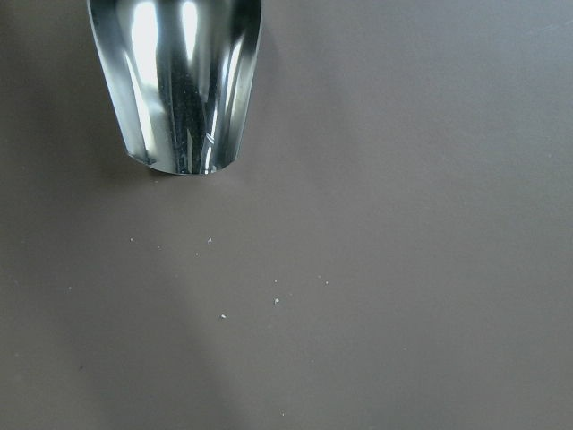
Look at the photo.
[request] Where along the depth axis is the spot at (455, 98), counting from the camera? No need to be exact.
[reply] about 28cm
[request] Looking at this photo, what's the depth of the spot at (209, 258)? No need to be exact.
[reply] about 29cm
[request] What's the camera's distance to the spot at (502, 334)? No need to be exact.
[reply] about 31cm
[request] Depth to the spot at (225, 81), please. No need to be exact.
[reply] about 25cm
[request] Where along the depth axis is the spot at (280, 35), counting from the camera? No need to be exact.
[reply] about 27cm
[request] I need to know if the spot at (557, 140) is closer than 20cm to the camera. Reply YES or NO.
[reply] NO
